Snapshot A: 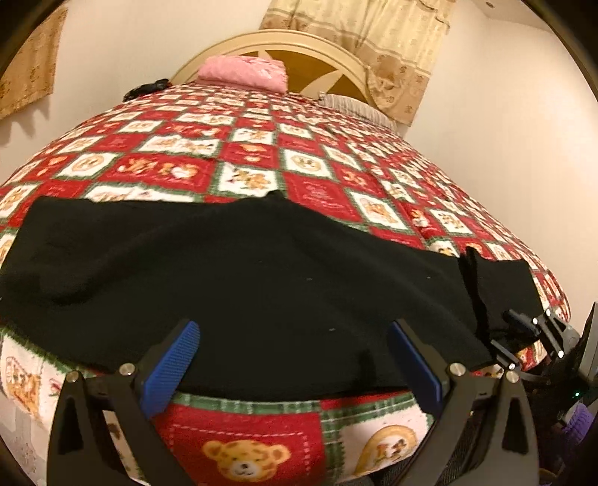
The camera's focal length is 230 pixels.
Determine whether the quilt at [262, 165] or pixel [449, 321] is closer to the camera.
pixel [449, 321]
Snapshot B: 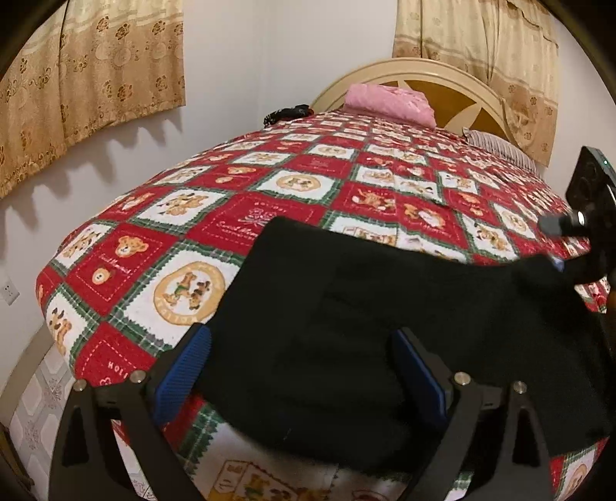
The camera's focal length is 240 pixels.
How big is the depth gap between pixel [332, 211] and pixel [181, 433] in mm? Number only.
149
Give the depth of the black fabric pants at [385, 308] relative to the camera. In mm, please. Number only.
116
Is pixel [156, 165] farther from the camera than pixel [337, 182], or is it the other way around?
pixel [156, 165]
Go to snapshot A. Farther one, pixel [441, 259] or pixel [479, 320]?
pixel [441, 259]
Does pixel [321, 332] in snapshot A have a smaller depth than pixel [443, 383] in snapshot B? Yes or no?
No
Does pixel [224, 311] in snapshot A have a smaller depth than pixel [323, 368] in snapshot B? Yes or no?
No
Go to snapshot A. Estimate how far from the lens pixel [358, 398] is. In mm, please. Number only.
121
